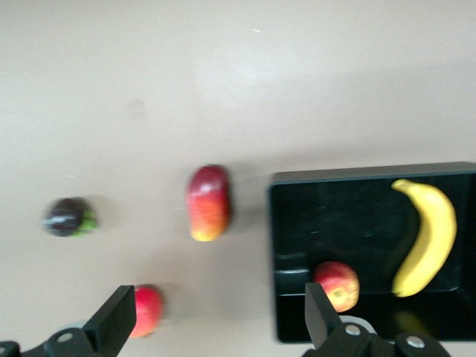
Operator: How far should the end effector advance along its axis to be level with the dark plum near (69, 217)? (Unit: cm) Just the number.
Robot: 28.2
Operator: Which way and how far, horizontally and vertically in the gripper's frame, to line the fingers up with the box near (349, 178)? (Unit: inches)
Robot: right 6.2, up 1.9
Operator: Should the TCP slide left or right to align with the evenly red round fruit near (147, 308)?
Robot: left
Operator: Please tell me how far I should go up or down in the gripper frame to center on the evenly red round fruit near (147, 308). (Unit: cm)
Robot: down 17.2
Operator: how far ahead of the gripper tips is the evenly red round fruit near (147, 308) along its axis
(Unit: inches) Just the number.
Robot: 11.5
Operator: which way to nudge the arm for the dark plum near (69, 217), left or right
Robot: left
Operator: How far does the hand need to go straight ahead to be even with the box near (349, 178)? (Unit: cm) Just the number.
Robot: 22.6
